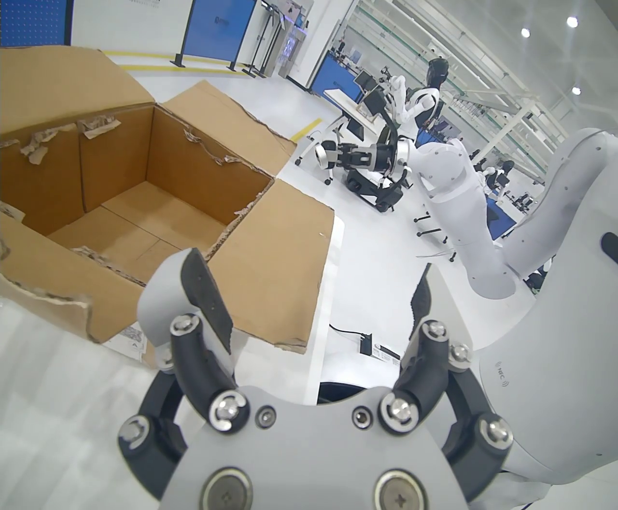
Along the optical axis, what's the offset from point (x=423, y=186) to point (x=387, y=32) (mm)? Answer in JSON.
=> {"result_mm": 4828}
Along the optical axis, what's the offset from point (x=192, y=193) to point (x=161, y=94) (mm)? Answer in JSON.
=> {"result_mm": 1575}
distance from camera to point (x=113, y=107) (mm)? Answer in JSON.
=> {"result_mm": 299}
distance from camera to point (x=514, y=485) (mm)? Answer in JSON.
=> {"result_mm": 300}
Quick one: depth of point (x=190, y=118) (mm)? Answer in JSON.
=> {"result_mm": 390}
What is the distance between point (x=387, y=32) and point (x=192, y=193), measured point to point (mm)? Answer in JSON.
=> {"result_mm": 7473}
